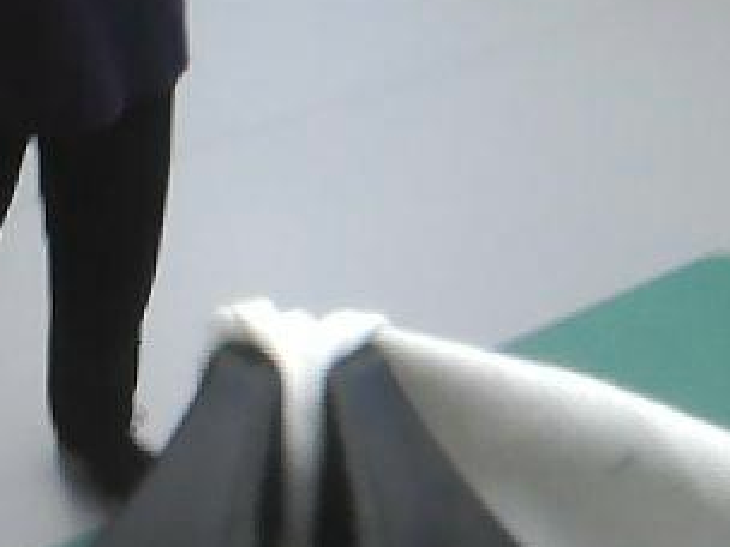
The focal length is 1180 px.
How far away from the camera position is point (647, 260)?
2372 millimetres

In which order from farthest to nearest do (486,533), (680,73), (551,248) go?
(680,73) → (551,248) → (486,533)

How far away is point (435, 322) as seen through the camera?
7.259ft

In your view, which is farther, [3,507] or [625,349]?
[3,507]

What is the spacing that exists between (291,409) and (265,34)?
10.123 feet

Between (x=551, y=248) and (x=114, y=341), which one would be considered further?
(x=551, y=248)

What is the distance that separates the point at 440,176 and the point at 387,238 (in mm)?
251

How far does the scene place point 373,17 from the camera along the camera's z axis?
3.190 m

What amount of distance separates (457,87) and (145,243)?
147.9 cm

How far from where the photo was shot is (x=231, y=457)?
0.308 ft

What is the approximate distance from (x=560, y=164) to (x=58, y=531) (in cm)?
133.6

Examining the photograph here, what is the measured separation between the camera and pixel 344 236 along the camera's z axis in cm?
241.0

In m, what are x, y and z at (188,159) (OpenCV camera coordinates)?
(-0.396, -0.254, 2.641)

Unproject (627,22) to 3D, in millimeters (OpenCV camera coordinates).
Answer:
(708, -676, 3185)

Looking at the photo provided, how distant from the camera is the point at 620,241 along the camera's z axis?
2.418 m

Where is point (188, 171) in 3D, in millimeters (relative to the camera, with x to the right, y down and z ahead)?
(-389, -223, 2598)

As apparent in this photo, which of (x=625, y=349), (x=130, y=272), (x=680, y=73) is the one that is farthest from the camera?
(x=680, y=73)

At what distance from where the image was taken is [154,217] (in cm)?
154.9

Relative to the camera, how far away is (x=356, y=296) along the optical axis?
2.271m

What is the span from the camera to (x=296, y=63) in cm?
299.4

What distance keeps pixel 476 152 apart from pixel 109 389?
1.166 m

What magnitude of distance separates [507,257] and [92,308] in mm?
986

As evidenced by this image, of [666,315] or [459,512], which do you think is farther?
[666,315]
